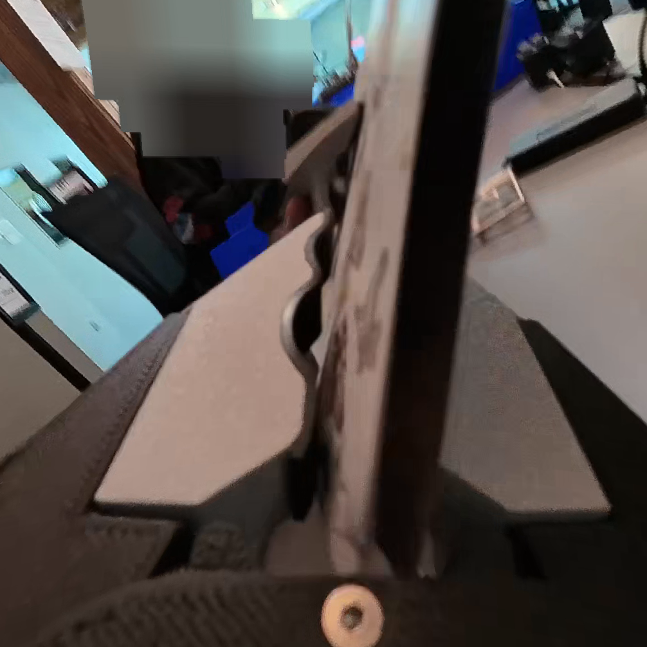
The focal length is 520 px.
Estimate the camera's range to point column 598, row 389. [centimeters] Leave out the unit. 8.0
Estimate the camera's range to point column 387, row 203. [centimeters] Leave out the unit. 7.2
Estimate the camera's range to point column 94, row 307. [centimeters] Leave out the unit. 480.0
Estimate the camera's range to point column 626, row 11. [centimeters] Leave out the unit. 278.5
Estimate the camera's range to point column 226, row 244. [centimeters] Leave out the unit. 67.0
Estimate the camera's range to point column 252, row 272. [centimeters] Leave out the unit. 10.7
